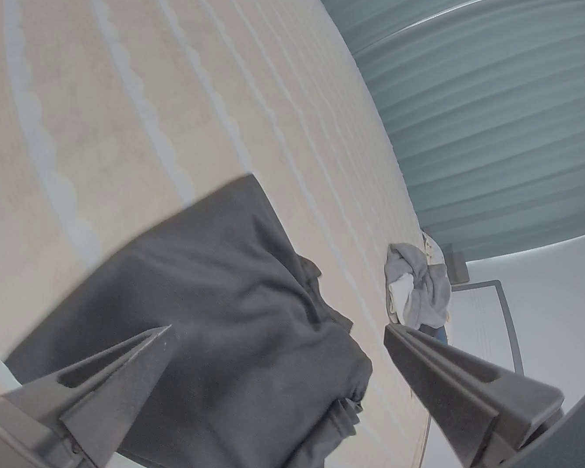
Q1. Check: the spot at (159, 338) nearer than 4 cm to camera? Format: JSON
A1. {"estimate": false}

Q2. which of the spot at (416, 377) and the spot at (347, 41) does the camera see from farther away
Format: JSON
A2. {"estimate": "spot at (347, 41)"}

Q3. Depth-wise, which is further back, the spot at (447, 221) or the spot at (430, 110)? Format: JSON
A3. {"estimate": "spot at (447, 221)"}

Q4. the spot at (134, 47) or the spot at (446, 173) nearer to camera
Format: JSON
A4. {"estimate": "spot at (134, 47)"}

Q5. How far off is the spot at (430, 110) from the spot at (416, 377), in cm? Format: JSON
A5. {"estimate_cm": 164.8}

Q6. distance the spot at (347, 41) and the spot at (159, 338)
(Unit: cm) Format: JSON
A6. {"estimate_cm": 178.5}

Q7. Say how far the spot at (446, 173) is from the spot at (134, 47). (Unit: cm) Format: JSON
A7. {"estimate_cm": 173.0}

